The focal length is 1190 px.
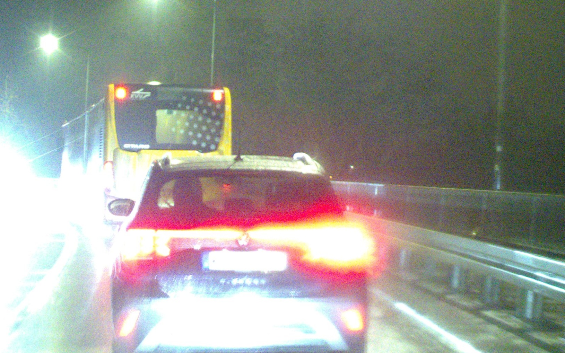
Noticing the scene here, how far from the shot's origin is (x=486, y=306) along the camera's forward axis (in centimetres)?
1201

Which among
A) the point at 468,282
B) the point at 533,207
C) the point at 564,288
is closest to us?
the point at 564,288

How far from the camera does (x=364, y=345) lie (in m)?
7.09

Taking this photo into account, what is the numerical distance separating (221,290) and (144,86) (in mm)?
15691

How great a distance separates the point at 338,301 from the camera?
7.16 meters

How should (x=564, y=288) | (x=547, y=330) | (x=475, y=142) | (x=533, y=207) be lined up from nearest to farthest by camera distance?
(x=564, y=288) < (x=547, y=330) < (x=533, y=207) < (x=475, y=142)

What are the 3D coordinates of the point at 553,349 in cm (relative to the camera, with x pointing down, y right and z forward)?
(132, 208, 913)

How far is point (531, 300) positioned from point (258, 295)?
13.3 feet

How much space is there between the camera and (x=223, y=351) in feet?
22.7

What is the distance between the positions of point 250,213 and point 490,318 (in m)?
4.54

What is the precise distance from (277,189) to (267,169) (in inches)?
5.5

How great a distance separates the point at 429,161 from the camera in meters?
49.4

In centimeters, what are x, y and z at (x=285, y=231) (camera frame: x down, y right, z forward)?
(33, 1, 715)

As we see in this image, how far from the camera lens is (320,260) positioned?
23.2ft

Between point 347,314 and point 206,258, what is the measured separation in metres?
0.92

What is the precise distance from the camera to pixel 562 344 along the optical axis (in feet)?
30.8

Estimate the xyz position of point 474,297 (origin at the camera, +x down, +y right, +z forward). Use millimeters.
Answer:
(1301, 2079, 12839)

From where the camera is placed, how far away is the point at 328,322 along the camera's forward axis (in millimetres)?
7042

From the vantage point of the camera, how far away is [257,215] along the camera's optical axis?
7.04m

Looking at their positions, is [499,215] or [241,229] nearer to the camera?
[241,229]

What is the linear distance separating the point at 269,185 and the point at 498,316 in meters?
4.75

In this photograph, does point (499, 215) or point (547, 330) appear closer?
point (547, 330)

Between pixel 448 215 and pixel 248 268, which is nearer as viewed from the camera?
pixel 248 268
